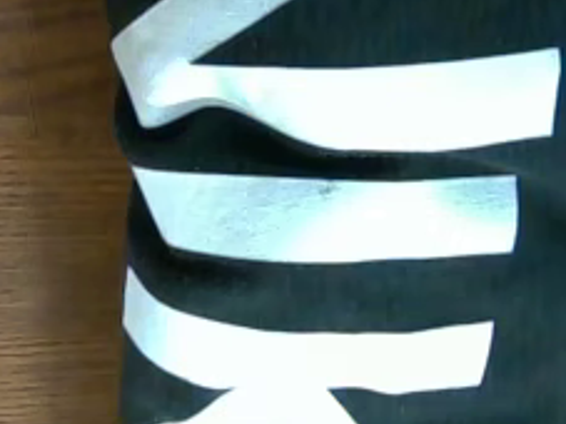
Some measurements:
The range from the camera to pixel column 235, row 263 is 0.145 meters.
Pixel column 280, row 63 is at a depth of 0.134 meters.
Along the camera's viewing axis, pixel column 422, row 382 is 0.165 meters out.
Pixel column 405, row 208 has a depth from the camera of 0.148 meters.
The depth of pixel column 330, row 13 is 0.131 meters.
